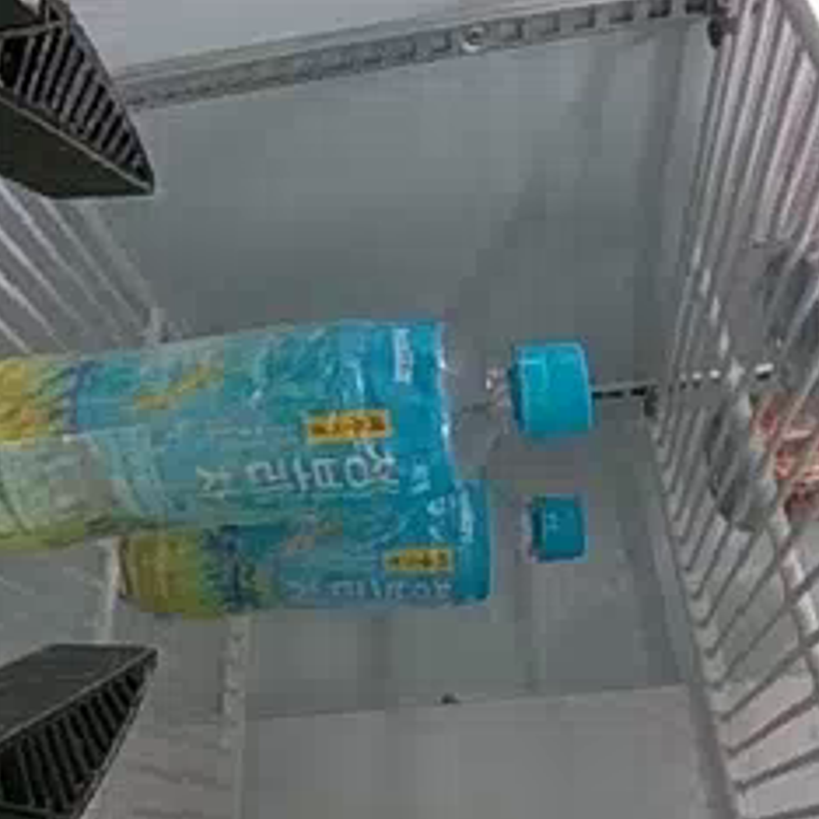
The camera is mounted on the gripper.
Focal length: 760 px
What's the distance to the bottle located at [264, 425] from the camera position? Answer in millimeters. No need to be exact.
Approx. 227 millimeters.
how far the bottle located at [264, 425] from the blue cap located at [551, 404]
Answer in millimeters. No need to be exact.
Approx. 88 millimeters.
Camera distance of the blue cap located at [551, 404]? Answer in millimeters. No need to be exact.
Approx. 239 millimeters.
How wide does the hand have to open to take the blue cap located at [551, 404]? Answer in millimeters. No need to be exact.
Approx. 24 millimeters.
